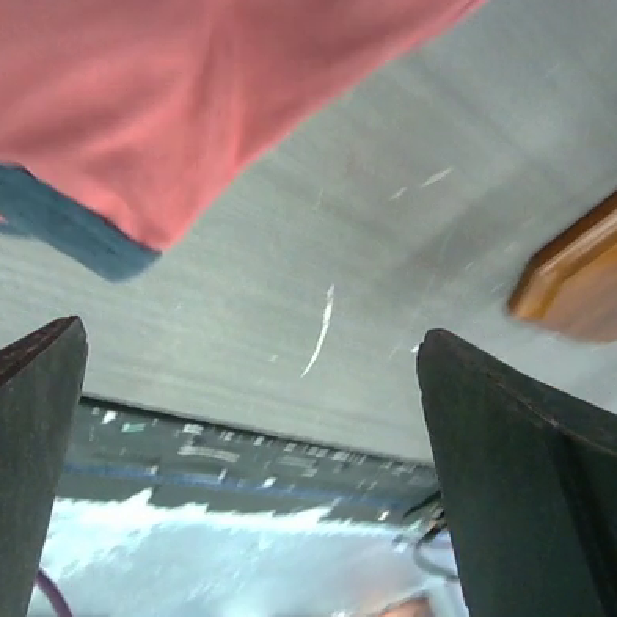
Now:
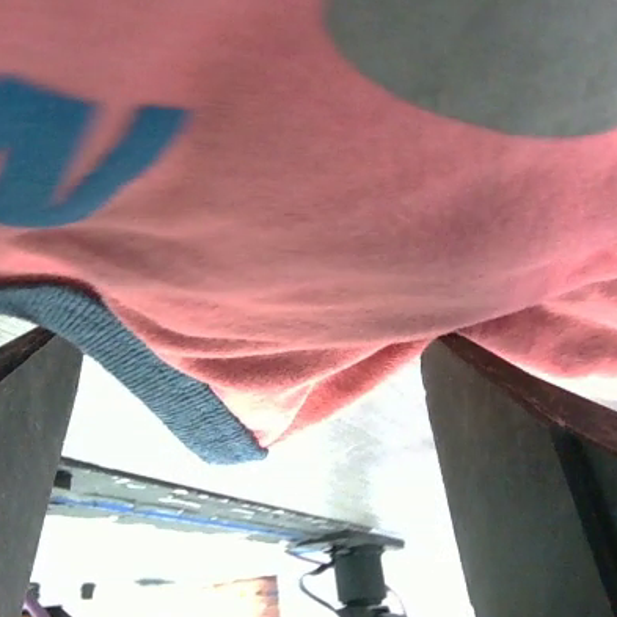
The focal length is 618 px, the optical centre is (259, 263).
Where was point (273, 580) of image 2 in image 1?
[425, 601]
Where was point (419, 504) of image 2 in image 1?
hidden
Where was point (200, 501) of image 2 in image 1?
[229, 447]
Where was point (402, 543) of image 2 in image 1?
hidden
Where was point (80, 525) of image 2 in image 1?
[124, 520]
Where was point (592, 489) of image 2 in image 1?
on the gripper
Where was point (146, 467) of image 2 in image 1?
[117, 385]
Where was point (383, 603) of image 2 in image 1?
hidden
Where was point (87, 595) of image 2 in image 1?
out of view
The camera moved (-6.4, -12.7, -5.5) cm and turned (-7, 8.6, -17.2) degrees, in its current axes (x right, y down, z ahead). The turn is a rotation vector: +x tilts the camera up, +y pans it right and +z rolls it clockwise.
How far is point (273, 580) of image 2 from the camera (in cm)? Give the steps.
Same point in image 1: (425, 601)
Lens distortion: small
Without the rotation = (425, 601) rotated by (7, -8.6, 17.2) degrees = (236, 523)
Parallax in y = 523 - 580 = -57 px
Pixels from centre = 523 - 263 = 260 px
Depth = (focal length * move down - pixels from centre * move ahead) / parallax = (618 * (-12.7) - 260 * (-5.5)) / (-57) = (-7848.6 - (-1430)) / (-57) = -6418.6 / (-57) = 112.6 cm
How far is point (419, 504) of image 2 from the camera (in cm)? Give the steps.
Same point in image 1: hidden, so can't triangulate
Estimated depth ≈ 56.5 cm
